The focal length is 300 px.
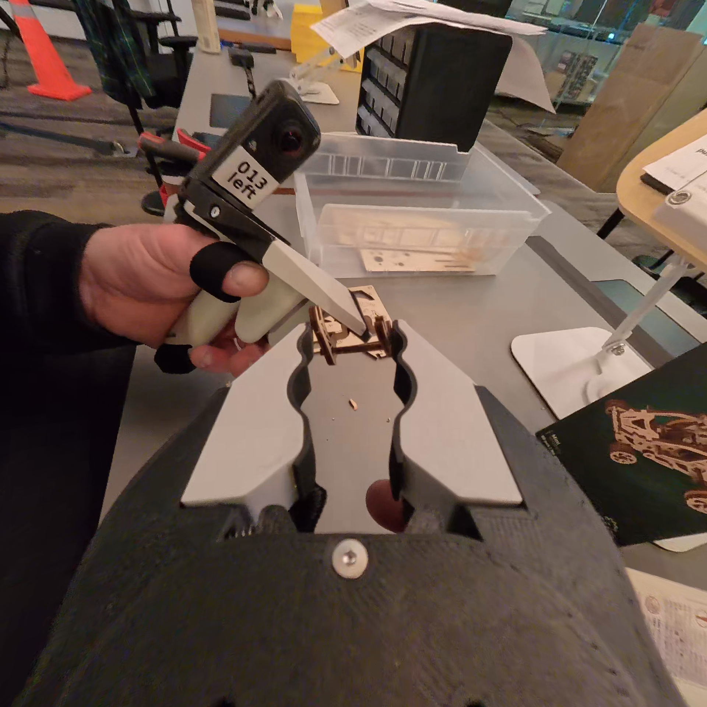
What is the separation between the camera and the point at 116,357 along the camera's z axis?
282mm

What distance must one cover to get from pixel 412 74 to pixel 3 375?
633 mm

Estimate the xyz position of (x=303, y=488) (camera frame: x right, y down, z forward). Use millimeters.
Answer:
(-13, 34, 75)

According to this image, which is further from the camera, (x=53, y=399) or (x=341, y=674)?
(x=53, y=399)

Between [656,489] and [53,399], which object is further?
[53,399]

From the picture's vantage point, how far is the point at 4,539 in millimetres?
185

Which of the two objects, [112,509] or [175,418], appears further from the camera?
[175,418]

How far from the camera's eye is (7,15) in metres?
2.294

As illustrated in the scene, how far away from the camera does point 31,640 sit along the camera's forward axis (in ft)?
0.535

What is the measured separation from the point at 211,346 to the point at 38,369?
19.1 centimetres

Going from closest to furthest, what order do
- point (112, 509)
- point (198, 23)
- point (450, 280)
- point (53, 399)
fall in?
point (112, 509), point (53, 399), point (450, 280), point (198, 23)

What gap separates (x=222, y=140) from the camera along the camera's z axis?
202mm

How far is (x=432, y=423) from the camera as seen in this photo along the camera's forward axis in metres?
0.080

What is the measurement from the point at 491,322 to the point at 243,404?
362 millimetres

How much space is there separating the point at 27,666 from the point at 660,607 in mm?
360

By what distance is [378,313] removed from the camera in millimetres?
354

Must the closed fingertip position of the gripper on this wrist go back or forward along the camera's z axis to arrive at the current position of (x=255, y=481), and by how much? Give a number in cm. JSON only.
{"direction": "back", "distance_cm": 8.7}

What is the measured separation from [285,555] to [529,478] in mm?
54

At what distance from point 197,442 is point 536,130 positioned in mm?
4765

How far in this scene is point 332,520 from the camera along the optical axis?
21.8 cm

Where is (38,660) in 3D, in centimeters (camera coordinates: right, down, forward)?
(-16.8, 16.3, 15.8)

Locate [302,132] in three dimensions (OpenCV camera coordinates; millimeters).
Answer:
(-35, -152, 204)

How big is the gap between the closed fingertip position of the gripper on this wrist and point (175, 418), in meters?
0.190

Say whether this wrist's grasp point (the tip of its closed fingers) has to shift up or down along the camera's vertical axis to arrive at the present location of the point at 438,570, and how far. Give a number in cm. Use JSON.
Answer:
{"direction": "down", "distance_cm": 5.0}

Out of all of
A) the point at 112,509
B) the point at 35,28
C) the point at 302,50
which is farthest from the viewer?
the point at 35,28

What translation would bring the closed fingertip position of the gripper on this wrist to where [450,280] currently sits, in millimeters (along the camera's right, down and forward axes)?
(137, -90, 270)

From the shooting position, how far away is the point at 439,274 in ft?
1.393
